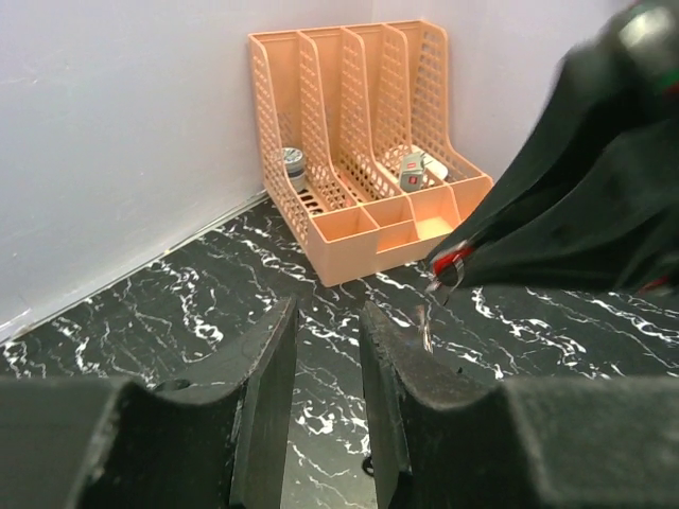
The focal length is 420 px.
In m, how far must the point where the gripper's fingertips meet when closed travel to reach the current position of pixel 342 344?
0.410

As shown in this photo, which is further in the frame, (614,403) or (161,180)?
(161,180)

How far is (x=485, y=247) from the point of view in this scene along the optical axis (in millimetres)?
176

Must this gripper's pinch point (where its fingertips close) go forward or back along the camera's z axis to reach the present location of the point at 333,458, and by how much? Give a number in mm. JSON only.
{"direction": "forward", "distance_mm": 287}

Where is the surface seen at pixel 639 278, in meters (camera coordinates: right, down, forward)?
(0.116, 0.008, 0.155)

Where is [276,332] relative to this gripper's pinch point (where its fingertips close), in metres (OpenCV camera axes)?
(-0.012, 0.000, -0.042)

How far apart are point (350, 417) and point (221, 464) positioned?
0.442 meters

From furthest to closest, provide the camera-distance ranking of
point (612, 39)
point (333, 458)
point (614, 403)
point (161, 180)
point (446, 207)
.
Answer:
point (446, 207) → point (161, 180) → point (333, 458) → point (612, 39) → point (614, 403)

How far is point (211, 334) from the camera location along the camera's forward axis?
554 millimetres

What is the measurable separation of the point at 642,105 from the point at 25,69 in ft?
1.895

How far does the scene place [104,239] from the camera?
61.3 cm

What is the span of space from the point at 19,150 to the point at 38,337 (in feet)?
0.790

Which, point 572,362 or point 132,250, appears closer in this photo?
point 572,362

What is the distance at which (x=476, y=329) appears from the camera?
570mm

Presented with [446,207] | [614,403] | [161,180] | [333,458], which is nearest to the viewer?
[614,403]

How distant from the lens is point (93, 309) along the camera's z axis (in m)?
0.582

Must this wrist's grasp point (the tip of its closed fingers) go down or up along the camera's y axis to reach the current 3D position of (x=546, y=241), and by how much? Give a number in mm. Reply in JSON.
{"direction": "up", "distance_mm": 25}

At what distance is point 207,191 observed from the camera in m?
0.725

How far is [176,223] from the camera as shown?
701 millimetres

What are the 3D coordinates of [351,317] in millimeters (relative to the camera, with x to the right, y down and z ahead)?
(28, 84, 582)

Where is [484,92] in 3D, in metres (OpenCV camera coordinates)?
(0.271, -0.293, 0.734)

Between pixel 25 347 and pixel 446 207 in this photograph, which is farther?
pixel 446 207

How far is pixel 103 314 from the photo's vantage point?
575mm

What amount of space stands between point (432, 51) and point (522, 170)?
0.689m

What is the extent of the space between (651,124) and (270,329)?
118 mm

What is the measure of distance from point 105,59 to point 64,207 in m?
0.199

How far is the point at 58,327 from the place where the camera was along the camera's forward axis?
1.824 feet
